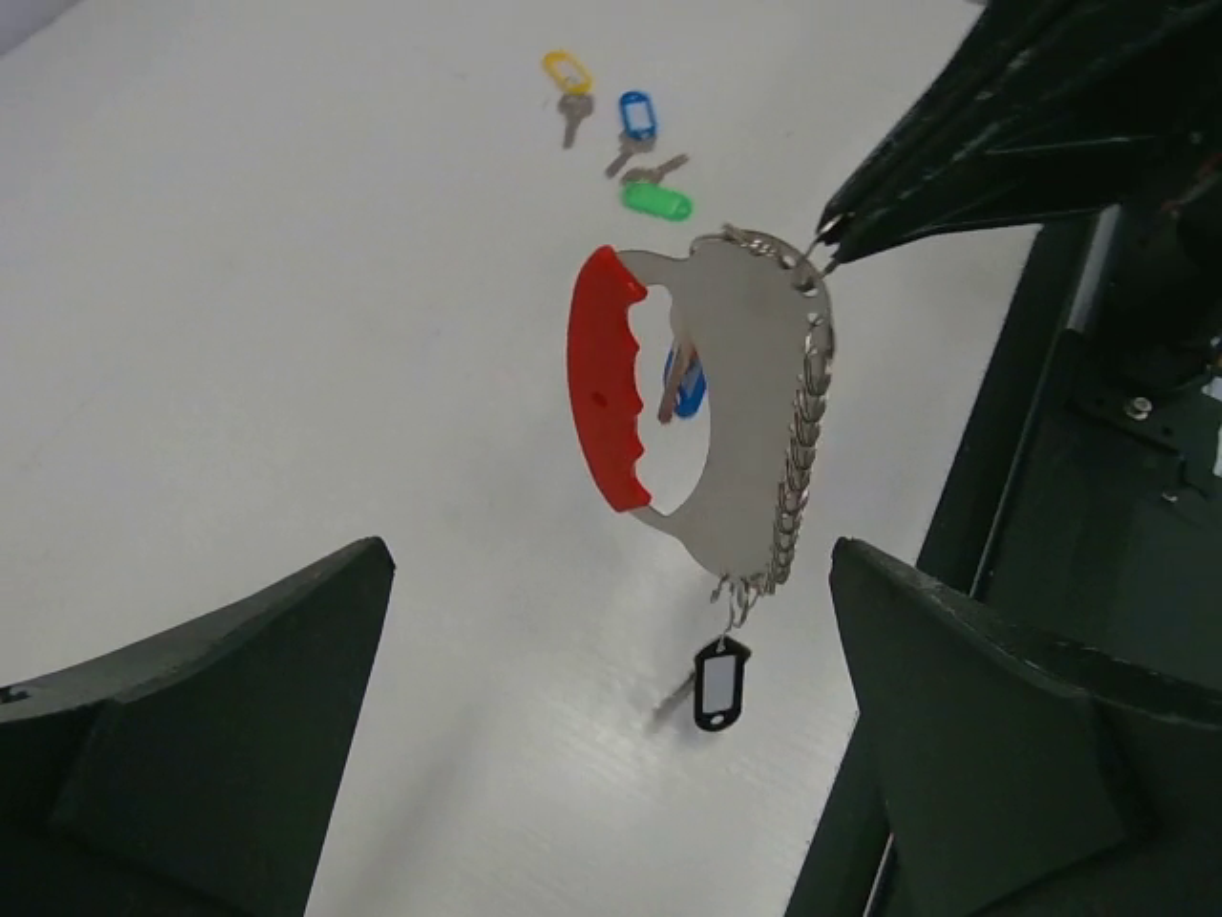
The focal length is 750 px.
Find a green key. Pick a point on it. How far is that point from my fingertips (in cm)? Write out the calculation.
Where the fingertips would meet: at (607, 557), depth ~ 14.9 cm
Green key: at (652, 199), depth ~ 49.3 cm
Ahead = object depth - fingertip depth = 49.3 - 14.9 = 34.4 cm
Right of the fingertips ~ 2.6 cm
Down from the fingertips ~ -19.5 cm
Straight-line distance = sqrt(ahead**2 + right**2 + down**2) = sqrt(34.4**2 + 2.6**2 + (-19.5)**2) = 39.6 cm
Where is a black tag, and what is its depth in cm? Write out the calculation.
Location: (722, 660)
Edge pixels: (718, 731), (723, 636)
Size in pixels = sqrt((723 - 718)**2 + (731 - 636)**2) = 95 px
Real size ~ 4.5 cm
Depth = focal length * real size / size in pixels = 750 * 4.5 / 95 = 35.5 cm
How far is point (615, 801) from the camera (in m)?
0.34
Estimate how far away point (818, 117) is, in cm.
53.7
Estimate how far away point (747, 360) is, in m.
0.21
